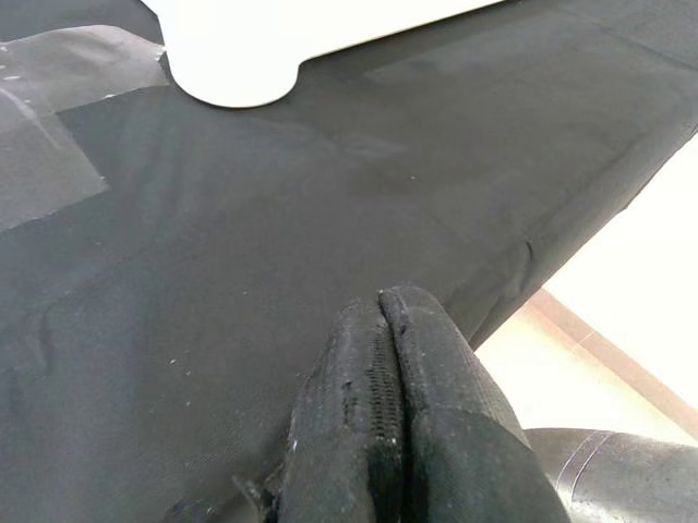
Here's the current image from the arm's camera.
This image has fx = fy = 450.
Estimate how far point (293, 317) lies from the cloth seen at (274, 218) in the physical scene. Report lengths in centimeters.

4.6 centimeters

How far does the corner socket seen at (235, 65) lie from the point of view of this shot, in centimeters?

19.8 centimeters

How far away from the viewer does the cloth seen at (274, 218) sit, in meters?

0.183 meters

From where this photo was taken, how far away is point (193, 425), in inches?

5.1 inches

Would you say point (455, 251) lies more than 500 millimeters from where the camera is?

no

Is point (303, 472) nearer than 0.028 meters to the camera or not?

no

